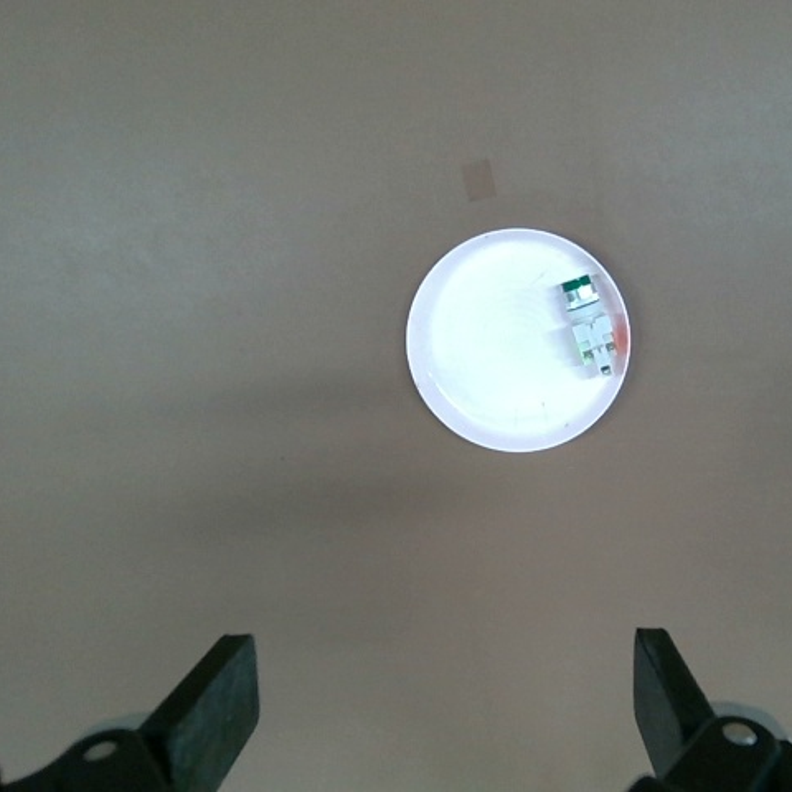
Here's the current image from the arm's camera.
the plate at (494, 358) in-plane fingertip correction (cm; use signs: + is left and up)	-1.3, +6.6
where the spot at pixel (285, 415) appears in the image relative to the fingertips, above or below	above
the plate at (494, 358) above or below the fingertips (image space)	above
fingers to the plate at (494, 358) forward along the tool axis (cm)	38.4
